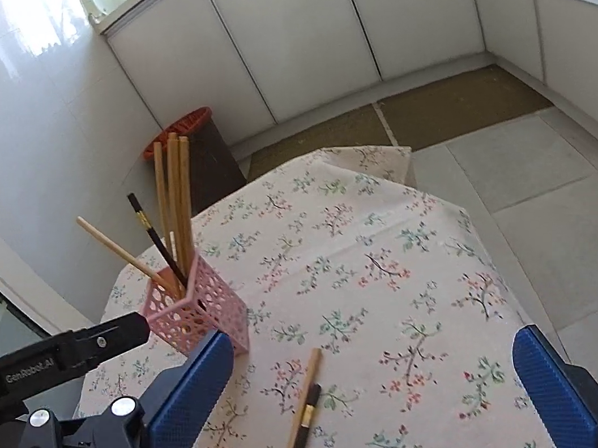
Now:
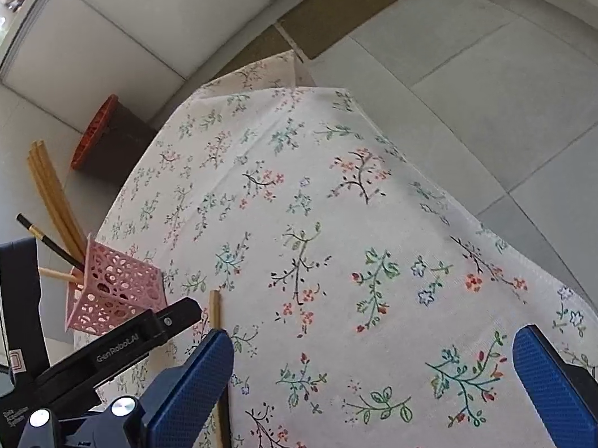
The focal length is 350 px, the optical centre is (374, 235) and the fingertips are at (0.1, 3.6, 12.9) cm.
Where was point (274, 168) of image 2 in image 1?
[401, 262]
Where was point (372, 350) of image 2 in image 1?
[468, 434]
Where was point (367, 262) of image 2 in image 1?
[479, 367]
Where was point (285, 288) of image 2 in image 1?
[396, 368]
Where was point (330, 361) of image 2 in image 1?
[427, 436]
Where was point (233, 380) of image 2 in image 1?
[317, 432]
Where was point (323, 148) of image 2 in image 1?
[453, 262]
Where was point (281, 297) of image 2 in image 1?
[391, 375]
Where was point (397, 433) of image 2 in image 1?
out of view
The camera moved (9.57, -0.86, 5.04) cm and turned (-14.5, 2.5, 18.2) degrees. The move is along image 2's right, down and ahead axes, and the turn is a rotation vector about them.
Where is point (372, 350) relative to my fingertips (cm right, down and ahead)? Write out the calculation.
In image 1: (468, 434)
Lens distortion: too large to triangulate
Depth by eye ≈ 20.5 cm
Right of the camera ≈ -0.1 cm
Down from the camera ≈ 7.0 cm
Offset = (right, down, depth) - fingertips = (-0.1, 7.0, 20.5) - (0.1, 3.6, 12.9) = (-0.2, 3.4, 7.6) cm
If I closed now, would that point be between the fingertips? no
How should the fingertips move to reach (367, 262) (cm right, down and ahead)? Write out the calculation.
In image 1: (479, 367)
Lens distortion: too large to triangulate
Depth by eye ≈ 22.8 cm
Right of the camera = (x - centre x) · depth / focal length = (367 - 374) · 22.8 / 350 = -0.5 cm
Down from the camera = (y - centre y) · depth / focal length = (262 - 235) · 22.8 / 350 = 1.8 cm
Offset = (right, down, depth) - fingertips = (-0.5, 1.8, 22.8) - (0.1, 3.6, 12.9) = (-0.6, -1.8, 9.9) cm
If I closed now, would that point be between the fingertips? no
